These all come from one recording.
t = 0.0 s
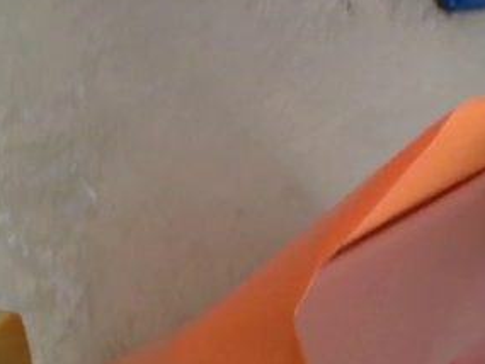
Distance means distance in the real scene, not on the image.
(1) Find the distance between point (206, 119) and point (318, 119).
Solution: About 6.5 centimetres
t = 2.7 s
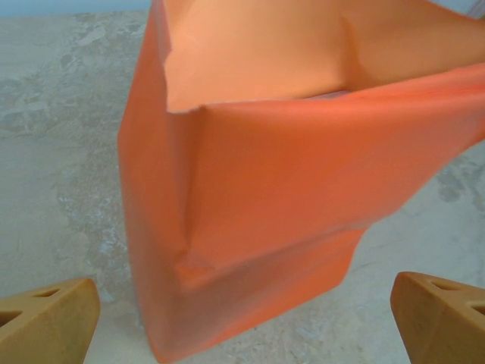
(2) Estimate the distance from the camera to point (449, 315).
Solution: About 6.9 centimetres
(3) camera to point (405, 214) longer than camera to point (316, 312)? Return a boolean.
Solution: True
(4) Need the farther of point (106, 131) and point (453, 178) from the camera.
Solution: Point (453, 178)
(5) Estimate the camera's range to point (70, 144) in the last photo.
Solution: About 28.3 centimetres
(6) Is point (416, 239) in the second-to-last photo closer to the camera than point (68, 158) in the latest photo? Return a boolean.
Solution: True
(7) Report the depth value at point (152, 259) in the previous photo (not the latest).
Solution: About 30.5 centimetres
